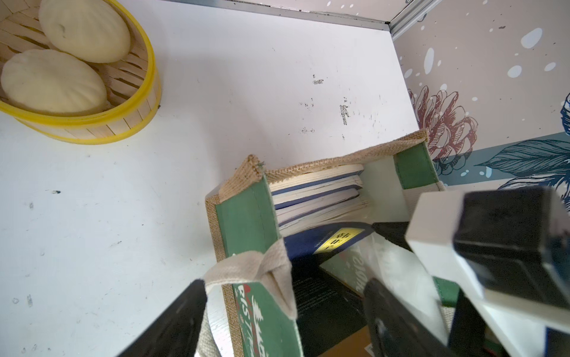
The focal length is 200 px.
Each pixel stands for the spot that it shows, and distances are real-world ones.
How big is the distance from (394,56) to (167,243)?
0.730 metres

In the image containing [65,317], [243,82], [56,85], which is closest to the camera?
[56,85]

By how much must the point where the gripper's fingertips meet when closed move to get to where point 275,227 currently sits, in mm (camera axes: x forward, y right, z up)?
(15, -5, 23)

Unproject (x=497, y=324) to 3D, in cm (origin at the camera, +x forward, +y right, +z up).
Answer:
(9.5, 10.1, -6.7)

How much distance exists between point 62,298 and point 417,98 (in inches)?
35.30

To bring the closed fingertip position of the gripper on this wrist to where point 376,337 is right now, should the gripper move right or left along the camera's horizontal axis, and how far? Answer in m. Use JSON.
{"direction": "right", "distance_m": 0.039}

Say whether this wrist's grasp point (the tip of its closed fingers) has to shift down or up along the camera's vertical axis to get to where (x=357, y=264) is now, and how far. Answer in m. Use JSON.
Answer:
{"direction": "down", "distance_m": 0.062}

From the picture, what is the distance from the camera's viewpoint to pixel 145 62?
25.6 centimetres

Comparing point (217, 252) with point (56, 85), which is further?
point (217, 252)

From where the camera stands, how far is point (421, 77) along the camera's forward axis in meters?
0.638

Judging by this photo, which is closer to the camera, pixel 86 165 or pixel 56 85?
pixel 56 85

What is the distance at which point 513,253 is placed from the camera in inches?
2.60

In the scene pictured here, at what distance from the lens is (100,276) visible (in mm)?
243

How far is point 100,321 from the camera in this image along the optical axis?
0.775 feet

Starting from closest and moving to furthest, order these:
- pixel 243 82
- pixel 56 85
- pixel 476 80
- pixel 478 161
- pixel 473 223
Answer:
1. pixel 473 223
2. pixel 56 85
3. pixel 243 82
4. pixel 476 80
5. pixel 478 161

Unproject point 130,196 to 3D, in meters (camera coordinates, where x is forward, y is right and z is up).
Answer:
(0.268, -0.205, -0.028)

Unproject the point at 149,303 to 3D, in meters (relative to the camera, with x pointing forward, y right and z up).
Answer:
(0.259, -0.173, -0.156)

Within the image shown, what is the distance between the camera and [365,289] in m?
0.095

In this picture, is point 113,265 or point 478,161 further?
point 478,161

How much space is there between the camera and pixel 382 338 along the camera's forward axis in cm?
8.0

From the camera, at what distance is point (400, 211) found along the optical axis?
21.1cm

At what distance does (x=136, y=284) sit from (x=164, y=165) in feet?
0.489

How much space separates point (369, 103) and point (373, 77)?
8.1 centimetres

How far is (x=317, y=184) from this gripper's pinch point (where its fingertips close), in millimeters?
120

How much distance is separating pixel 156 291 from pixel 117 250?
0.071 meters

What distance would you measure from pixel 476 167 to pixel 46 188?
89.4 centimetres

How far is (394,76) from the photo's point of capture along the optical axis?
585 mm
